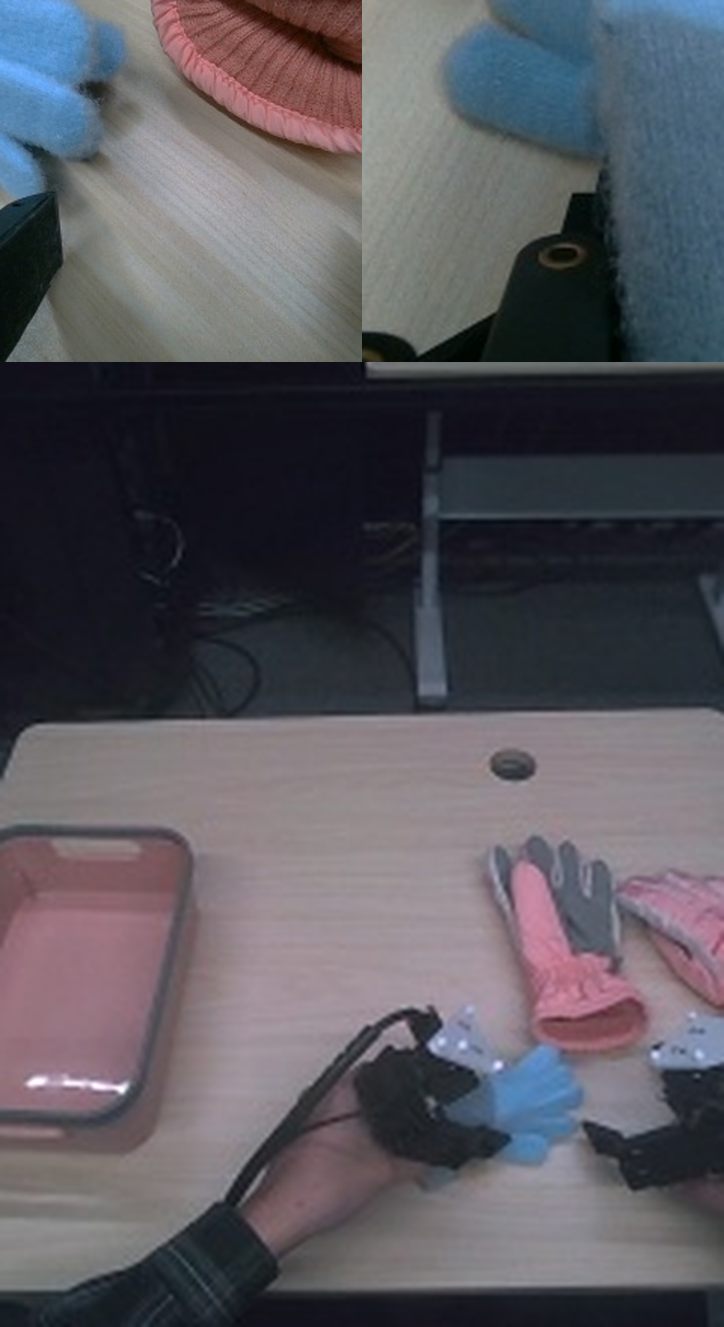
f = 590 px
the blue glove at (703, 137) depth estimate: 6.7 cm
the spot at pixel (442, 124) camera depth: 11.8 cm
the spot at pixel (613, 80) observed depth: 7.1 cm
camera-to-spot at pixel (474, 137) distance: 11.7 cm
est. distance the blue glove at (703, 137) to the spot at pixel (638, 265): 1.7 cm
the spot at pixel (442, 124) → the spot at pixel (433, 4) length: 2.7 cm
